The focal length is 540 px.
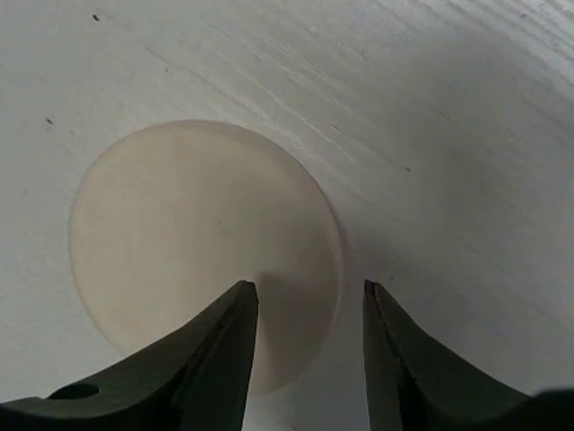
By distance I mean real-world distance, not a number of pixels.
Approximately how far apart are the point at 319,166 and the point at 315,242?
0.022 metres

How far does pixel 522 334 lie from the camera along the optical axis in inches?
5.94

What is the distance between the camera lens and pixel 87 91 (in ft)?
0.561

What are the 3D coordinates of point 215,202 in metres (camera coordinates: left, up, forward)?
(0.020, 0.004, 0.155)

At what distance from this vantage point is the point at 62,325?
204mm

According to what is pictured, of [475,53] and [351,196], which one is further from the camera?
[351,196]

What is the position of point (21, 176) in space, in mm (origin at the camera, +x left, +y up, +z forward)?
(89, 13, 189)

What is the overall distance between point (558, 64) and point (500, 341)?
0.079 m

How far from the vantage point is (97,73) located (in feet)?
0.551

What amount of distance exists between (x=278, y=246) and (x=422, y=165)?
0.046 m

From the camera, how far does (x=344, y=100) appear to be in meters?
0.147

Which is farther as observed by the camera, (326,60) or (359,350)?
(359,350)

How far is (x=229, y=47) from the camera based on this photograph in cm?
15.3

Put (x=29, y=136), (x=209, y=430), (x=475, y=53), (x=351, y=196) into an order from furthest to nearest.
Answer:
(x=29, y=136)
(x=351, y=196)
(x=475, y=53)
(x=209, y=430)

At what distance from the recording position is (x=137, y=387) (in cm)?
7.9

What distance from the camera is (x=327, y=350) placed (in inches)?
6.75

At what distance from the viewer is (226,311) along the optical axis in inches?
4.73

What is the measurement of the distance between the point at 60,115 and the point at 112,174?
0.101 ft

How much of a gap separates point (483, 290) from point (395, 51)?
0.071m

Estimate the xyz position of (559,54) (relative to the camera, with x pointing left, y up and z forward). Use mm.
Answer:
(-67, 39, 128)

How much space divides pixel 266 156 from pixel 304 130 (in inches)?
0.56

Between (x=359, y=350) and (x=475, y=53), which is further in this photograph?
(x=359, y=350)

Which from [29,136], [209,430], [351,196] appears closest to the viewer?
[209,430]
